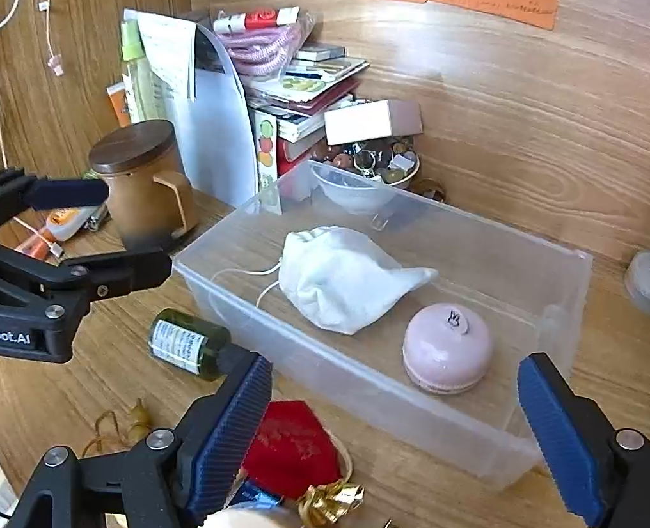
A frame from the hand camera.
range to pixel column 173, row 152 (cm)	34.0
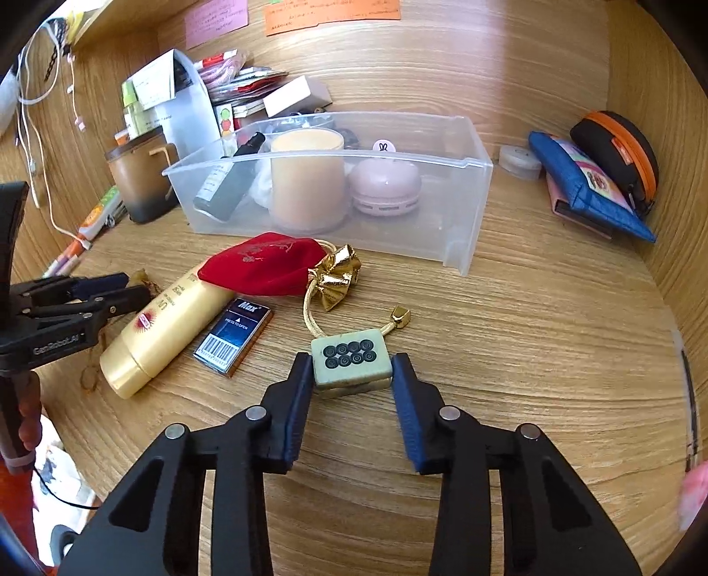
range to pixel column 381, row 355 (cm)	11.8
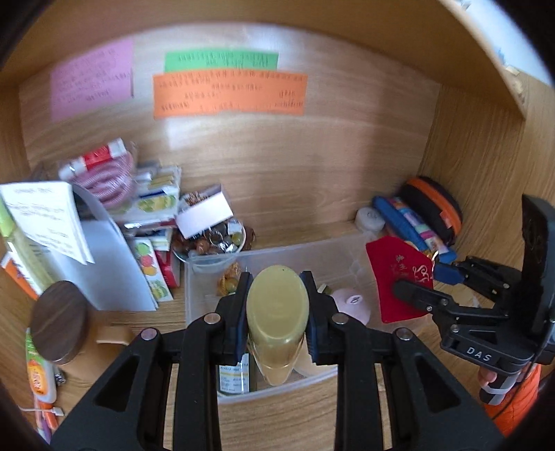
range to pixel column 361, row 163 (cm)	37.1
